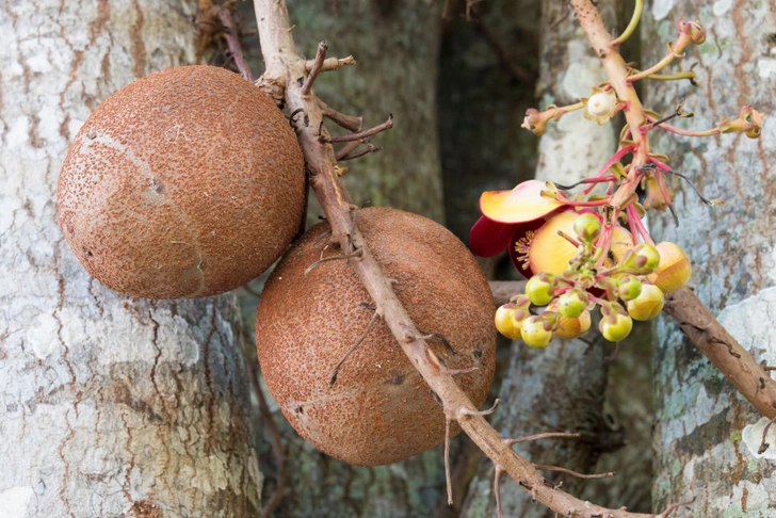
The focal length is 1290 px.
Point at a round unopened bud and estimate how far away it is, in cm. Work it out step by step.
Pixel: (672, 268)
Edge pixels: (668, 292), (674, 243)
Apparent size = sqrt((674 - 668)**2 + (292 - 243)**2) = 49 px
Actual size ~ 3.4 cm
Distance from the camera = focal length * actual size / apparent size = 1290 * 3.4 / 49 = 89.5 cm
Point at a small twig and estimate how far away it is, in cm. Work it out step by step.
Pixel: (448, 460)
Edge pixels: (446, 416), (449, 504)
Apparent size = sqrt((449 - 446)**2 + (504 - 416)**2) = 88 px
Actual size ~ 5.6 cm
Distance from the camera = focal length * actual size / apparent size = 1290 * 5.6 / 88 = 82.1 cm
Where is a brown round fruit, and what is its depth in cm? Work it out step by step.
Pixel: (380, 363)
Edge pixels: (303, 436), (450, 233)
Apparent size = sqrt((450 - 303)**2 + (436 - 233)**2) = 251 px
Actual size ~ 17.7 cm
Distance from the camera = focal length * actual size / apparent size = 1290 * 17.7 / 251 = 91.0 cm
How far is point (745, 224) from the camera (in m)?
1.044
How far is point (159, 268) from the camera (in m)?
0.894
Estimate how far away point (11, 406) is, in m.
0.980
